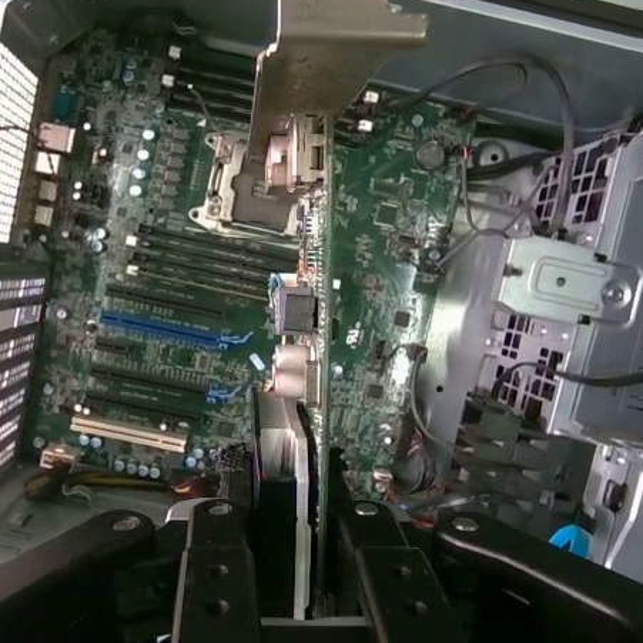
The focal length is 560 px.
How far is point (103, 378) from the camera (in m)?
0.42
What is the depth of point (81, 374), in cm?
42.4
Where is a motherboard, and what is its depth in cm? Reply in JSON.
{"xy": [160, 337], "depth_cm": 42.2}
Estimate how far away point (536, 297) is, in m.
0.35
